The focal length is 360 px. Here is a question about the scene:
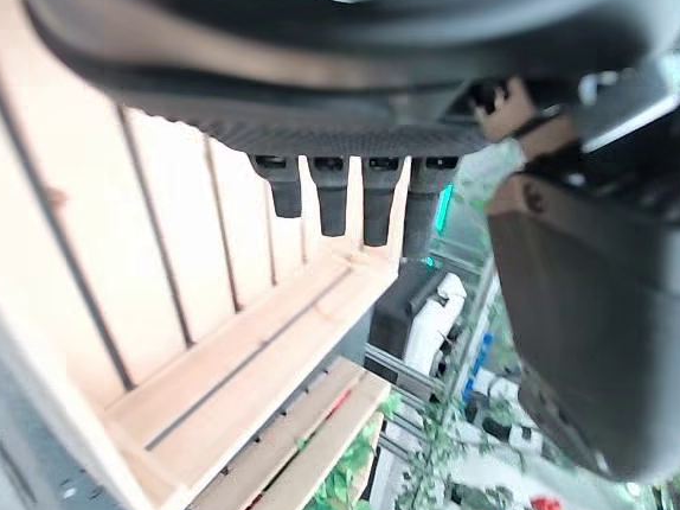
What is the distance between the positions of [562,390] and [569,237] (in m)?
0.035

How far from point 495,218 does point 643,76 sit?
3.2cm

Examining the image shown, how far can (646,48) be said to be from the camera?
0.044m

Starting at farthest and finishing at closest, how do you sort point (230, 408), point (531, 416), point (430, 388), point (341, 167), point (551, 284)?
point (430, 388) → point (230, 408) → point (341, 167) → point (531, 416) → point (551, 284)

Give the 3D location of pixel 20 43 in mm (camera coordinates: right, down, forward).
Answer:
(-194, -129, 227)

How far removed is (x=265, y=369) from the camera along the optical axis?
367mm

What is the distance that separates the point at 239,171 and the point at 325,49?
0.323 metres

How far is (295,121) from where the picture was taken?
0.064m

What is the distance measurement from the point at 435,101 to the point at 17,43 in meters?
0.288

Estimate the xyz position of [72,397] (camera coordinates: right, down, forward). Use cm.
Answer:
(-15.7, 8.4, 21.3)

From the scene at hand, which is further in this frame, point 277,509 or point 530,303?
point 277,509

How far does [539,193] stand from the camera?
0.061 meters

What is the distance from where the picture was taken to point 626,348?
0.188 ft

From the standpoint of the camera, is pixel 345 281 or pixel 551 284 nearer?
pixel 551 284

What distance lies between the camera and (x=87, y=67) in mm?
54

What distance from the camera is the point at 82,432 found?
222 mm

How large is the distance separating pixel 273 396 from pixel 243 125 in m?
0.327

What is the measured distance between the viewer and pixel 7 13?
0.218m

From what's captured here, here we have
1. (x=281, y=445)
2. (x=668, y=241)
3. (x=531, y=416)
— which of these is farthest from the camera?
(x=281, y=445)

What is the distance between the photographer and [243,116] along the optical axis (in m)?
0.062

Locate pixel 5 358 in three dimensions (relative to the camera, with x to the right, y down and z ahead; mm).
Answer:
(-226, 70, 245)

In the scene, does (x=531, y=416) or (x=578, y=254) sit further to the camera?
(x=531, y=416)
